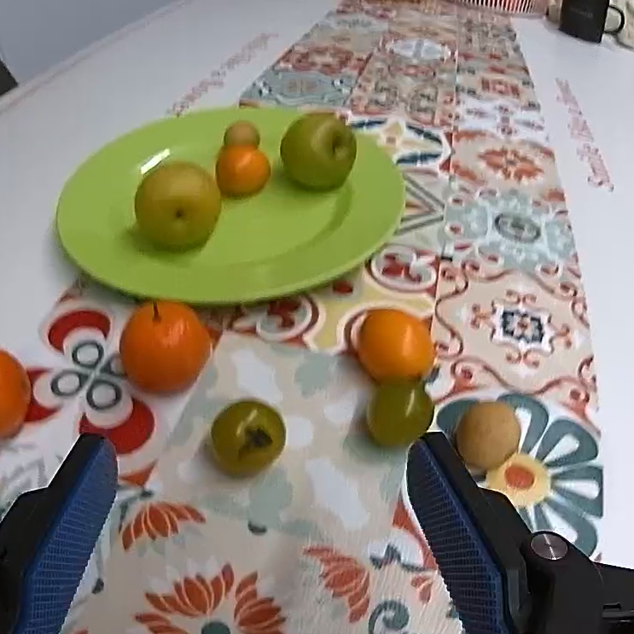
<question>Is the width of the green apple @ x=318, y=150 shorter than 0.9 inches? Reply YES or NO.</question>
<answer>NO</answer>
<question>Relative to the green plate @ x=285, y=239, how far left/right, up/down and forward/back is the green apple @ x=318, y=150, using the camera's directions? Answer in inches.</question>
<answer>right by 0.8 inches, then up by 2.2 inches, then forward by 0.3 inches</answer>
